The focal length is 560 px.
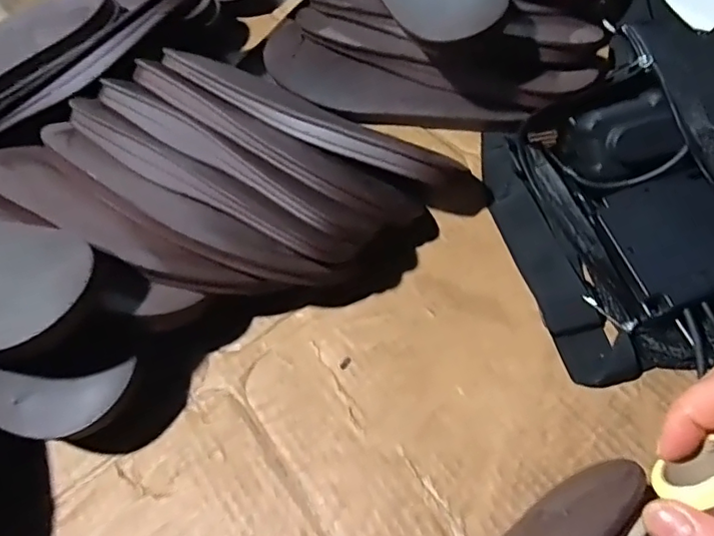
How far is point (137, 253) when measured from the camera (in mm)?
373

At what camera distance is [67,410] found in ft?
1.16

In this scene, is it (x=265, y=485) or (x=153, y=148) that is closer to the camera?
(x=265, y=485)

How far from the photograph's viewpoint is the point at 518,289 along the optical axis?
1.224 feet

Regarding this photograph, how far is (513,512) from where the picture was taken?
12.41 inches

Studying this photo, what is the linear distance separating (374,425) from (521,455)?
87 millimetres

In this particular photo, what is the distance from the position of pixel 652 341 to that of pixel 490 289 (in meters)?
0.10

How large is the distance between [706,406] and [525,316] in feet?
0.51

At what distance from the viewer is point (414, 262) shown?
0.40 meters

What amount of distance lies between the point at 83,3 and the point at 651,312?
524 millimetres

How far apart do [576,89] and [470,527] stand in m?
0.30

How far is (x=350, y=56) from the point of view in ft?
1.58

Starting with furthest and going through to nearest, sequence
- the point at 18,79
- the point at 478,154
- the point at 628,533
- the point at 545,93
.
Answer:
the point at 18,79, the point at 478,154, the point at 545,93, the point at 628,533

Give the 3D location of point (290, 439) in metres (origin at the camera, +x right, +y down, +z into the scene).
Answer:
(-0.036, 0.100, 0.359)

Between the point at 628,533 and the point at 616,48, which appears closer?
the point at 628,533

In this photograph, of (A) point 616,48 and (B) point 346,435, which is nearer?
(B) point 346,435

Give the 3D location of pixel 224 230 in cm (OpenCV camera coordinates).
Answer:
(-8.1, -2.6, 36.9)

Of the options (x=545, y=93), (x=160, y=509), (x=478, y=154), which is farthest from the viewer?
(x=478, y=154)

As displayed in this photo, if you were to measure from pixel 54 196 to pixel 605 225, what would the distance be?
14.65 inches

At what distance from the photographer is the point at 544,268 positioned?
1.202ft

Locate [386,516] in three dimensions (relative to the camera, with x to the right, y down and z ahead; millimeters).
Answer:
(19, 133, 327)

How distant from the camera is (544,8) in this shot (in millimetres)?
429

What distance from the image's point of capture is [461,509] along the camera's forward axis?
322 millimetres
